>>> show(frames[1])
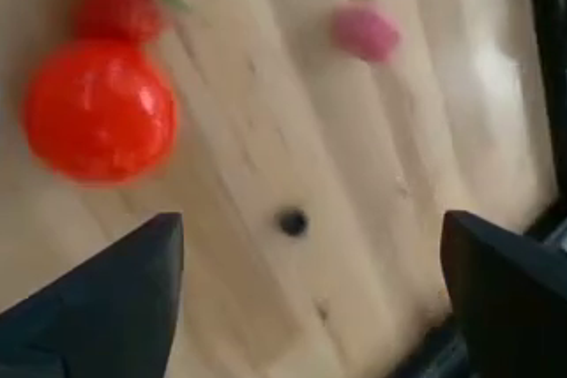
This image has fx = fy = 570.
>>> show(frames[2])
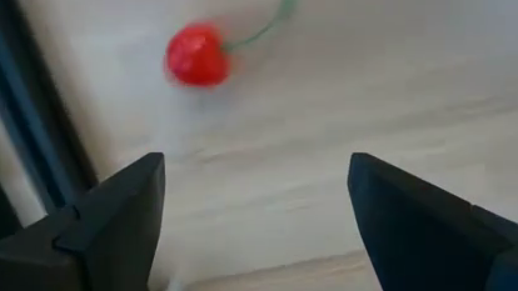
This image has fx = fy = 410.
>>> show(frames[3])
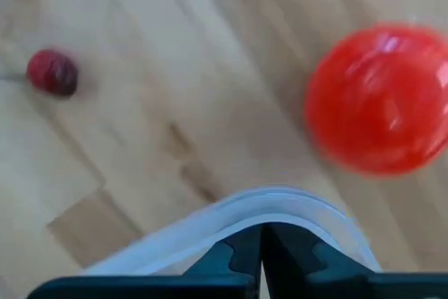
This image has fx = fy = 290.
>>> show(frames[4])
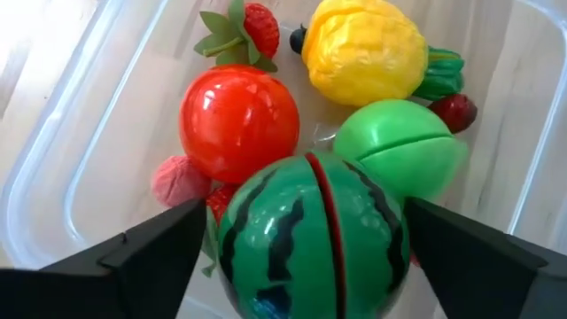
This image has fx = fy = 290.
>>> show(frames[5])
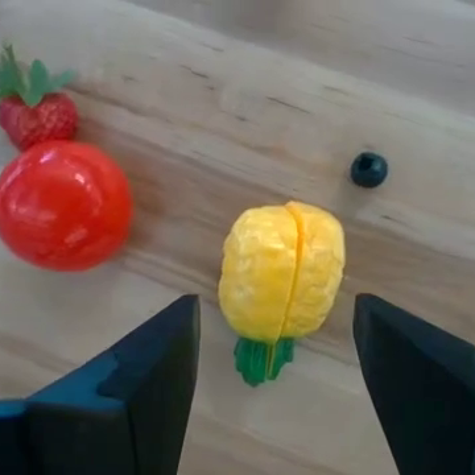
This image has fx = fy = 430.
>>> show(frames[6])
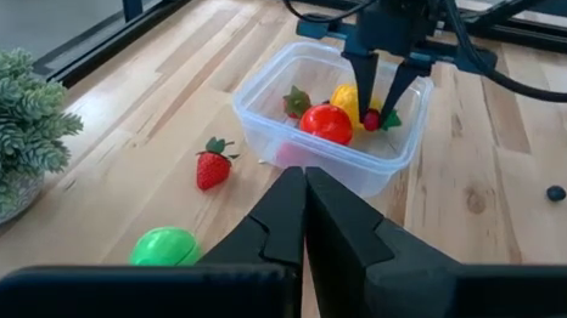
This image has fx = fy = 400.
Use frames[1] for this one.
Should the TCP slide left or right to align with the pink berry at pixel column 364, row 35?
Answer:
right
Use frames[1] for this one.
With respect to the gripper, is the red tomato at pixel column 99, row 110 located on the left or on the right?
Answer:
left
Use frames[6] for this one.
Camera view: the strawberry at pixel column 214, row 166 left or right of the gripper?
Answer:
left
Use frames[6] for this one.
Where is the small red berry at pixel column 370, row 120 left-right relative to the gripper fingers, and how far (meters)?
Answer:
0.090 right
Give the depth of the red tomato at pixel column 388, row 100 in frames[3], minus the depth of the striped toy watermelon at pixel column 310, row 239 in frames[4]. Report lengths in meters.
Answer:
0.024
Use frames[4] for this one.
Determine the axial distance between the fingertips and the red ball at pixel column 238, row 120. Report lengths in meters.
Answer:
0.017
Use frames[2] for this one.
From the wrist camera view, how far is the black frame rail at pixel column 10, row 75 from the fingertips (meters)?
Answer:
0.130
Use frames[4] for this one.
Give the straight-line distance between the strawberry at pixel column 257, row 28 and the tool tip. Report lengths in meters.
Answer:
0.095
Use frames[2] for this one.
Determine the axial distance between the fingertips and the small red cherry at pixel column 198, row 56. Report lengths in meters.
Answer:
0.064
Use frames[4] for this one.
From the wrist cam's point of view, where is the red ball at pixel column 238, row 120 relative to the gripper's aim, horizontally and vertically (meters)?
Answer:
0.029 left / 0.032 up
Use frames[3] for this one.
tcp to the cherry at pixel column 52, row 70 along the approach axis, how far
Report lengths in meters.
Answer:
0.030
